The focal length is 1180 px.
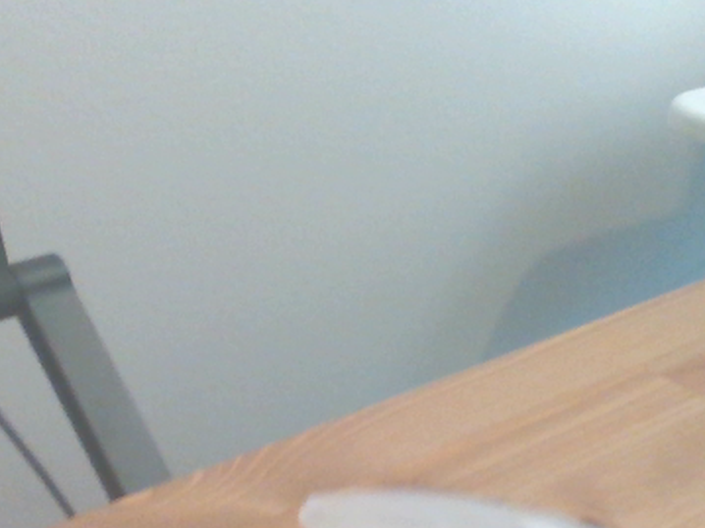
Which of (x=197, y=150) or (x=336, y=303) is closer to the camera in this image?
(x=197, y=150)

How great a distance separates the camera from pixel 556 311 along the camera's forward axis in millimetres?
1179

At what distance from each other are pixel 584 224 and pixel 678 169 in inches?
5.41

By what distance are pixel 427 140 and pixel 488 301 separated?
0.658 ft

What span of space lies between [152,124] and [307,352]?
0.26 m

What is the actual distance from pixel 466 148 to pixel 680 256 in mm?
391

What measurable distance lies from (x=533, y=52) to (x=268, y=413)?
0.37m

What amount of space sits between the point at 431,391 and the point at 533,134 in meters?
0.55

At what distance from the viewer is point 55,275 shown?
1.838 feet

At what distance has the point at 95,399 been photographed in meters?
0.53

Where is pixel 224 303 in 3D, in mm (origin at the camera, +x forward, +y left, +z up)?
(894, 96, -30)

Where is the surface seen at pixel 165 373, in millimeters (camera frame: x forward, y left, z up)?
(881, 139, -82)

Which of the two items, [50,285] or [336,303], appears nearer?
[50,285]

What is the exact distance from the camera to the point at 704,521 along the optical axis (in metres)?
0.46

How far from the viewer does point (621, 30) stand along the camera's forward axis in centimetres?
107.6

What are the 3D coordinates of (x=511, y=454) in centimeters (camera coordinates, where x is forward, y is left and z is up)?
(49.8, -6.7, -8.0)

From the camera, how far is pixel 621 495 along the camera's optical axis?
47.3cm

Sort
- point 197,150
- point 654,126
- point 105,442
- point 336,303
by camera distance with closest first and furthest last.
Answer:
point 105,442, point 197,150, point 336,303, point 654,126

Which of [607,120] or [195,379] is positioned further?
[607,120]

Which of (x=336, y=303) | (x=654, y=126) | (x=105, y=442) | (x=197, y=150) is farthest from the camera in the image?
(x=654, y=126)

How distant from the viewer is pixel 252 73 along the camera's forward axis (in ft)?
2.73

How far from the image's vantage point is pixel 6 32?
2.314 ft

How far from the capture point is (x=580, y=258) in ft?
3.84
